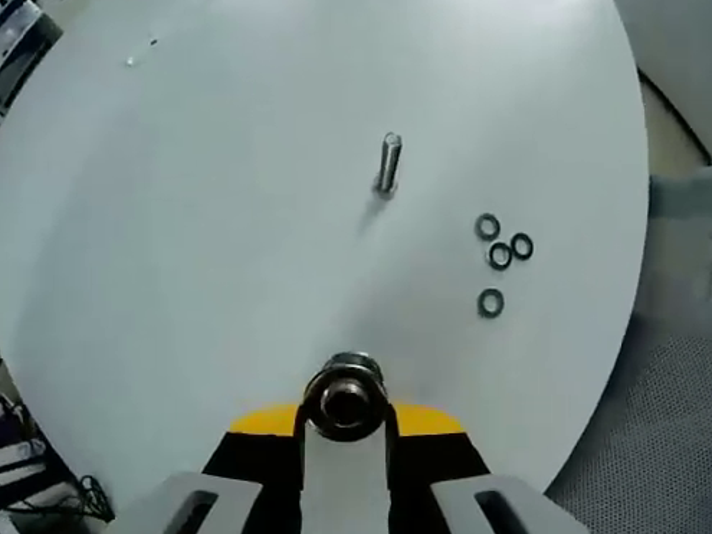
Operator: dist the metal washer @ [350, 400] to the large round white table @ [220, 180], in mm? Format: JSON
Robot: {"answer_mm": 179}
Operator: How much distance separates the camera from the metal washer @ [350, 400], in mm? Format: JSON
Robot: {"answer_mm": 115}
Operator: What is the depth value of the large round white table @ [220, 180], in mm? Format: JSON
Robot: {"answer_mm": 205}
Operator: How far from the camera would you say the upright threaded stud @ [390, 160] is, in mm? Format: JSON
Robot: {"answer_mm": 157}
Operator: how far away is point [108, 421] from the upright threaded stud @ [390, 160]
(in mm) Format: JSON
Robot: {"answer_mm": 310}
